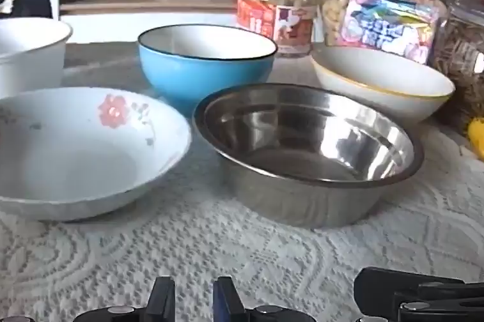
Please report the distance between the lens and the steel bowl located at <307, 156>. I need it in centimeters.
40.6 cm

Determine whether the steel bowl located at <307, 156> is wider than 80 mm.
Yes

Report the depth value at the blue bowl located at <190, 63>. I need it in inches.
16.4 in

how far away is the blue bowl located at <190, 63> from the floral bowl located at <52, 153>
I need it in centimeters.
14.3 cm

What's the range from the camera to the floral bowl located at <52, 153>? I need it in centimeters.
39.1 cm

